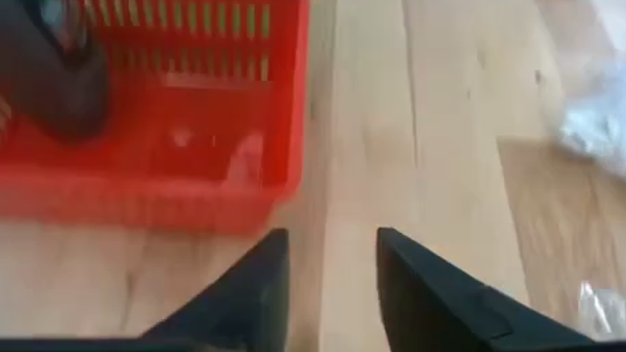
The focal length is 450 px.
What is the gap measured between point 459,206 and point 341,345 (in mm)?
87

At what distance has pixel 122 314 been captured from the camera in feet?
0.571

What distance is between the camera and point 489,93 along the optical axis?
0.836 ft

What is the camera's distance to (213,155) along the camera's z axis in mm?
216

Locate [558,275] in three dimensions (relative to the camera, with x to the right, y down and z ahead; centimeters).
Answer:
(10.8, 4.4, 19.8)

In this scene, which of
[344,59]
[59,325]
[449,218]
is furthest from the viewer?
[344,59]

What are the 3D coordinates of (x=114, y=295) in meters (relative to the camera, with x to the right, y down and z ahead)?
(-0.081, 0.048, 0.178)

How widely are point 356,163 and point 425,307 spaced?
14.8 cm

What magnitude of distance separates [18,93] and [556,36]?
0.303m

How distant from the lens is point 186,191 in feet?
0.476

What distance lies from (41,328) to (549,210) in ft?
0.748

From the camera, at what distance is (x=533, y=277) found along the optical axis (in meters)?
0.197

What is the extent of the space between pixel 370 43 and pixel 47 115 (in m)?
0.180

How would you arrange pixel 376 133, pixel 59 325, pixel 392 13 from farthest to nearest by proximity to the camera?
pixel 392 13 > pixel 376 133 > pixel 59 325

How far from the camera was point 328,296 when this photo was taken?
18.5cm

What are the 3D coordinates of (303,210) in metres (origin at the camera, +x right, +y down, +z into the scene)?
(-0.005, 0.016, 0.206)

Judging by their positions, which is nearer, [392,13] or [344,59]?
[344,59]

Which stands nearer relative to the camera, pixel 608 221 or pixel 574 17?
pixel 608 221

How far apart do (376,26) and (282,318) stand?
23.1 centimetres

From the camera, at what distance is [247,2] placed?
0.675 ft

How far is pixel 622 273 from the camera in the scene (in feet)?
0.660

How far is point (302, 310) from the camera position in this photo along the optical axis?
181 millimetres

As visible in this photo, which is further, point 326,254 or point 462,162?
point 462,162
